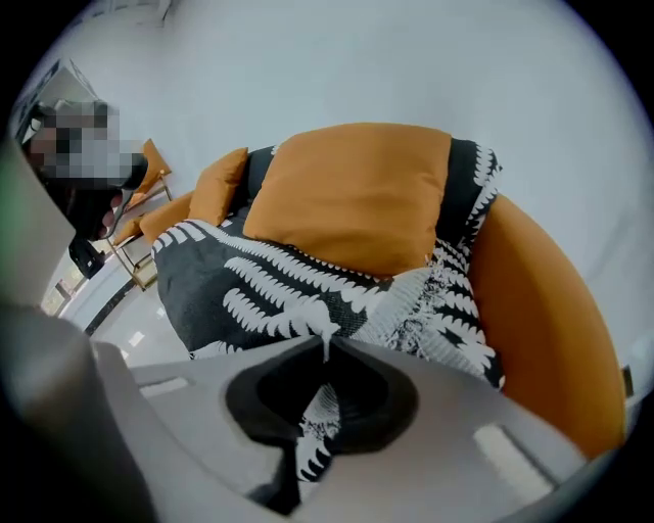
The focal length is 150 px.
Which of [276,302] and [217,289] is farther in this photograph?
[217,289]

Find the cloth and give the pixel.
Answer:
(318,430)

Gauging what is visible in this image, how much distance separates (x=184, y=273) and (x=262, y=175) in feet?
1.69

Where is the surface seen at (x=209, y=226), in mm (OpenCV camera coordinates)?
(-547, -158, 604)

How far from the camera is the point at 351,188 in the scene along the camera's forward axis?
0.28 metres

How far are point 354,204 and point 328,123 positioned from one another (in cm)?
41.4

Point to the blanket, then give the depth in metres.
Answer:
(267, 281), 0.304 metres

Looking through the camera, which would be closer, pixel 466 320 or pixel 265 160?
pixel 466 320

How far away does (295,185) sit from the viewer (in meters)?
0.34

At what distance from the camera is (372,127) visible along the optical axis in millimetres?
294

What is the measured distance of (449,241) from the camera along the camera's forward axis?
355mm

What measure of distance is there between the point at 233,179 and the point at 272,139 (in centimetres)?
26.0

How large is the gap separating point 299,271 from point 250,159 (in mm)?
696

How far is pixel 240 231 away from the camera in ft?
1.73

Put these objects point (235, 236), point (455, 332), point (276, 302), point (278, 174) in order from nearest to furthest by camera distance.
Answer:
point (455, 332), point (276, 302), point (278, 174), point (235, 236)

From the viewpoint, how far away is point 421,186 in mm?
242

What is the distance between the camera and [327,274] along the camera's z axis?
301 millimetres

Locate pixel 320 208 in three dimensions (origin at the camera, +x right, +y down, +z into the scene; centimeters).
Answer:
(-1.5, -10.6, 30.7)

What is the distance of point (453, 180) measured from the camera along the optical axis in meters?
0.29
